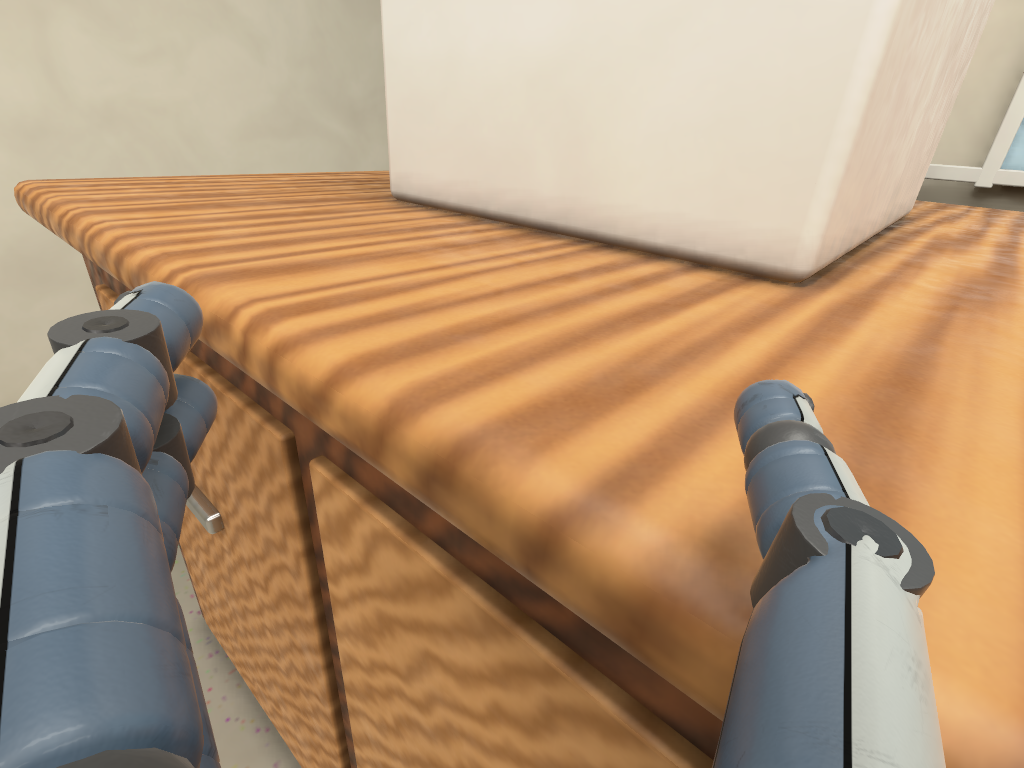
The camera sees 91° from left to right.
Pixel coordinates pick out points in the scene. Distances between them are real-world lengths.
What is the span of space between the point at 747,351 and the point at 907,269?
1.136ft

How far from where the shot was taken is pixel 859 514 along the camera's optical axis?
82 millimetres

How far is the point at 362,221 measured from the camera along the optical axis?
563 mm

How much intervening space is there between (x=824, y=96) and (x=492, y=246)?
28.1 centimetres

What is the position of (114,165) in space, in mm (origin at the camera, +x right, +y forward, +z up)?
(-1451, 1841, 798)

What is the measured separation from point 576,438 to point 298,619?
1.626 feet

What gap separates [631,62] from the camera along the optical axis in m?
0.436

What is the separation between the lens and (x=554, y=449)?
18.5 cm

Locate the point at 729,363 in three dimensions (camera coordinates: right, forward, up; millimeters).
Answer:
(114, 264, 11)

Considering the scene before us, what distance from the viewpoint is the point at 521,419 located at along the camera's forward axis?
20.2 centimetres

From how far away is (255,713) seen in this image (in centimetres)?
97.2

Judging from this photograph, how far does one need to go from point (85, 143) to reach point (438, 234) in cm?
200.3

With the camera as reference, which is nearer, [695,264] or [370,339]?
[370,339]

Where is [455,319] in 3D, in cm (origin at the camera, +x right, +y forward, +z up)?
(-3.4, 30.0, 3.8)

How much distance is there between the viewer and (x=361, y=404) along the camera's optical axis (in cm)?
22.4

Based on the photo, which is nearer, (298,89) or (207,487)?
(207,487)

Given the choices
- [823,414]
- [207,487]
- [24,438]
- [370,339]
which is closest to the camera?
[24,438]

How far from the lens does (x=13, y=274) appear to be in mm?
1738

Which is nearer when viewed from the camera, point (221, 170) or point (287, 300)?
point (287, 300)

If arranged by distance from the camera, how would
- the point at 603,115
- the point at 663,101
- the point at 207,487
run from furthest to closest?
the point at 207,487, the point at 603,115, the point at 663,101

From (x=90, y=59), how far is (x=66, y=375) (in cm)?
238.5

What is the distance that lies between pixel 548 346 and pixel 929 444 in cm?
16.9

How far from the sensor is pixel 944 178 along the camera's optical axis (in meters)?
1.451
